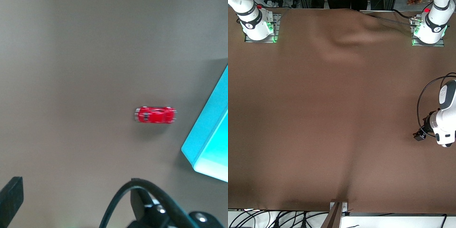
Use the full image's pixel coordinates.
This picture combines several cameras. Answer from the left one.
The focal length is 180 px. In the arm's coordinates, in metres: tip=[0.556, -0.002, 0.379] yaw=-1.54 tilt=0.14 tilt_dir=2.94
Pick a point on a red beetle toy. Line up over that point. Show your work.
Red beetle toy: at (155, 115)
Where the gripper would land: (89, 104)
Offset right in the picture ≈ 0.177 m
Offset up in the picture ≈ -0.028 m
Picture right, in the arm's axes = (cos(yaw), sin(yaw)) = (cos(-1.54), sin(-1.54)) = (0.031, -1.000)
Picture up, in the arm's axes = (-sin(yaw), cos(yaw)) = (1.000, 0.031)
Move = offset right * picture right + offset up * picture up = 0.177 * (0.031, -1.000) + (-0.028) * (1.000, 0.031) = (-0.023, -0.178) m
Target = tip + move = (0.556, -0.002) + (-0.023, -0.178) = (0.533, -0.180) m
Length of the move = sqrt((-0.023)^2 + (-0.178)^2) = 0.179 m
Lined up to begin with (within 0.02 m)? 0.179 >= 0.02, so no
